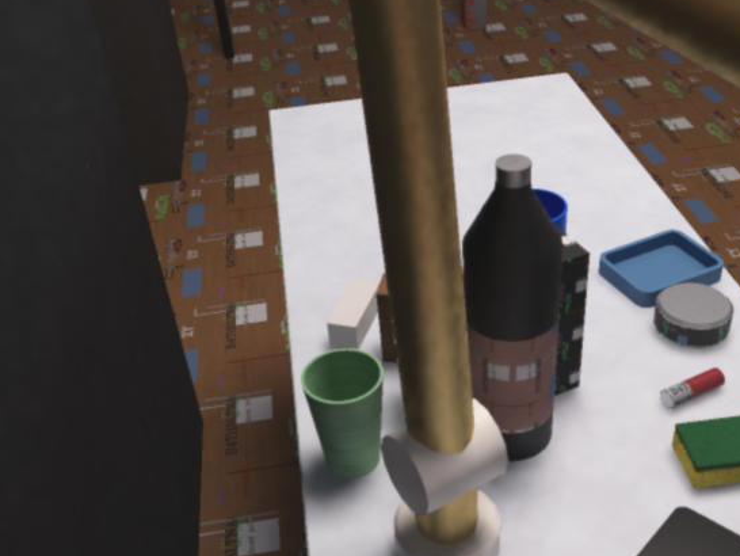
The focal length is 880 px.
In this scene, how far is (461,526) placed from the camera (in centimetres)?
74.9

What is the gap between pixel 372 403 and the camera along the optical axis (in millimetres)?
819

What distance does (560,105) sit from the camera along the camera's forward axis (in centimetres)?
153.5

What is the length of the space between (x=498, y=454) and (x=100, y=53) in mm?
1104

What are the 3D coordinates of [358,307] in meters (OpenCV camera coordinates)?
(-0.013, 0.035, 1.049)

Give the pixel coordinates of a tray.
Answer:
[659, 266]

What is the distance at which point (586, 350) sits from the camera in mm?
1004

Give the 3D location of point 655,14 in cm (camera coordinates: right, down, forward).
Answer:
(10.7, -9.8, 33.1)

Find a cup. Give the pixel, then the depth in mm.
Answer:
(348, 419), 817 mm

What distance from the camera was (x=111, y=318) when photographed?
130.7 cm

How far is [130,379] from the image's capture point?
1369 millimetres

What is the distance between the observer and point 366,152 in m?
1.45

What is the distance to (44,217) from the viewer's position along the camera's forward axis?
105.0 centimetres

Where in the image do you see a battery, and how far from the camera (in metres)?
[691, 387], 0.913 metres
